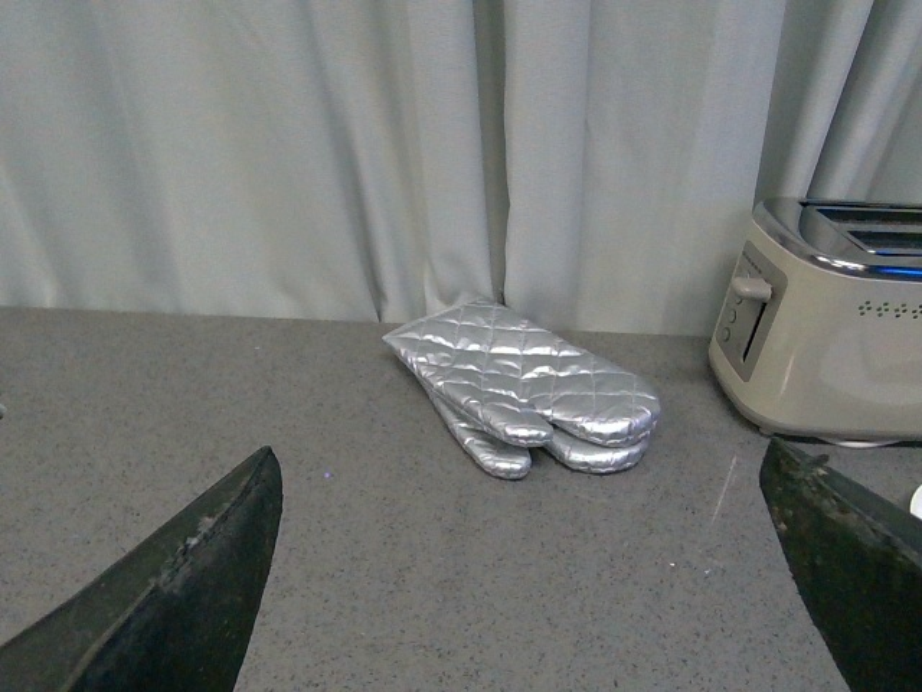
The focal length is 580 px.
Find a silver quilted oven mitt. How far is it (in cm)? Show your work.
Location: (504, 378)
Edge pixels: (391, 335), (636, 462)
Span in the image = sqrt((636 - 391)^2 + (462 - 335)^2) = 276 px
True span ≈ 27.8 cm
Depth = focal length * true span / span in the image = 580 * 27.8 / 276 = 58.4 cm
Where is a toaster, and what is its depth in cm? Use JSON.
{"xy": [814, 352], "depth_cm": 48.0}
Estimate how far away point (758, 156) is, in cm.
57.2
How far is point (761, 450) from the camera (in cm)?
53.0
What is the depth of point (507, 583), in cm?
40.3
